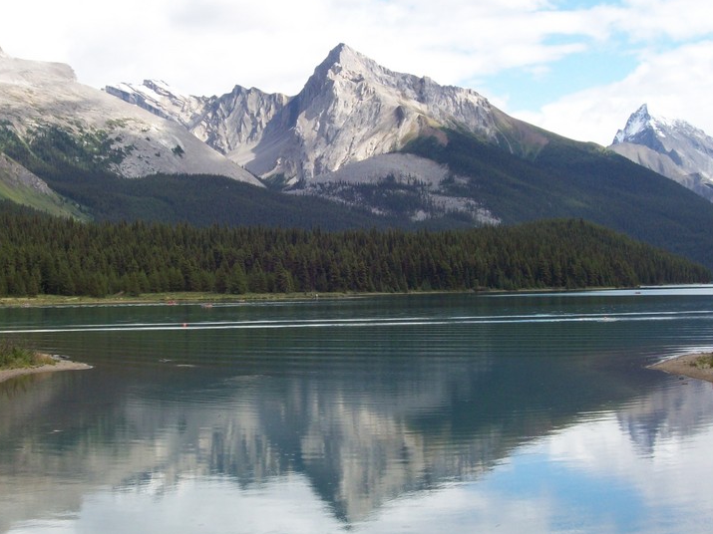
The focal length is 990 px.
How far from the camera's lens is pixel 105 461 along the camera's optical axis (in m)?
37.6

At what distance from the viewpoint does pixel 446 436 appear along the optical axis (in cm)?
4386

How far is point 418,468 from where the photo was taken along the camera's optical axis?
36156 millimetres

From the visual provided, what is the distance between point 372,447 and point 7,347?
136 ft

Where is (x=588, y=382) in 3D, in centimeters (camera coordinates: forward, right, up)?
(6542, 1511, -750)

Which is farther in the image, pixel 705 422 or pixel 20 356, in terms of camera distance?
pixel 20 356

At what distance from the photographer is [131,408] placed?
172ft

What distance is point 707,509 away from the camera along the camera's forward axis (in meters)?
29.2

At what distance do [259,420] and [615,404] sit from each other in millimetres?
19231

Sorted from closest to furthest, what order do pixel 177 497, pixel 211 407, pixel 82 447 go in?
pixel 177 497 → pixel 82 447 → pixel 211 407

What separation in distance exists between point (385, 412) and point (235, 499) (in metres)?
21.0

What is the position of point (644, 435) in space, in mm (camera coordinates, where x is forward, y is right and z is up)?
(43579, 12456, -7318)

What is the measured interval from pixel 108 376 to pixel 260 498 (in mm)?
40704

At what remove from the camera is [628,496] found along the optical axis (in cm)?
3177

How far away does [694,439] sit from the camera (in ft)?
137

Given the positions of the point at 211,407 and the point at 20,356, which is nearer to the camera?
the point at 211,407

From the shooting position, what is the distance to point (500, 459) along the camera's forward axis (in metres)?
38.1

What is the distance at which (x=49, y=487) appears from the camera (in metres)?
32.8

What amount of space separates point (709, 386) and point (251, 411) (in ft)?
94.5

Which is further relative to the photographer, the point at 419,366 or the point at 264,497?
the point at 419,366

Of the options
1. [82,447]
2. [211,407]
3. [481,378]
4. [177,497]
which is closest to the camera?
[177,497]

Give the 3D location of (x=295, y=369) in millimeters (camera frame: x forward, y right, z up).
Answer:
(75066, -4611, -7733)

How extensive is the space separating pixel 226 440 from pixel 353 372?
31.4 meters
